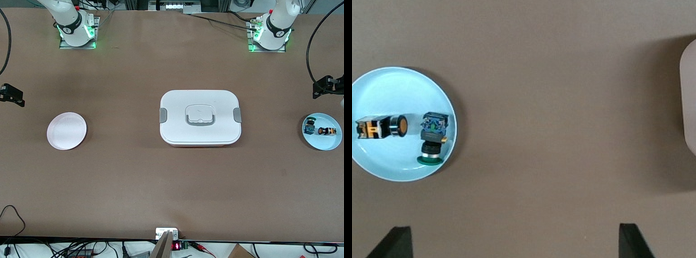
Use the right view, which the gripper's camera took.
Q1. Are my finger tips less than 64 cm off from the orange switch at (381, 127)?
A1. Yes.

